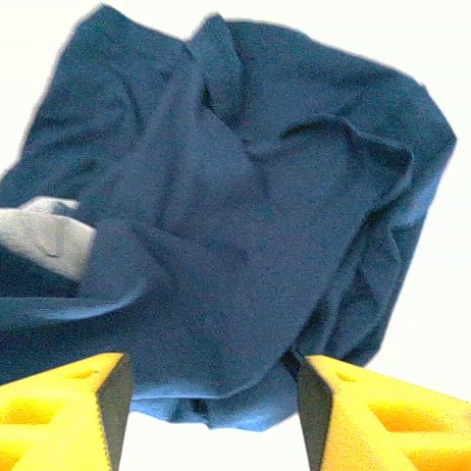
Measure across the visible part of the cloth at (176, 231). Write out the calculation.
Real size ≈ 31.5 cm
Edge pixels: (176, 39), (176, 422)
Size in pixels = 422 - 39 = 383 px
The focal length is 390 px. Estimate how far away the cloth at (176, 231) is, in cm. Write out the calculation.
Distance = focal length · real size / size in pixels = 390 · 31.5 / 383 = 32.1 cm
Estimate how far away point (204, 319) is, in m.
0.251
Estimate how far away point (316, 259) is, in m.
0.263
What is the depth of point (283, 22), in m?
0.348
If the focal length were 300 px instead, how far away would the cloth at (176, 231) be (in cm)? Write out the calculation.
Distance = focal length · real size / size in pixels = 300 · 31.5 / 383 = 24.7 cm
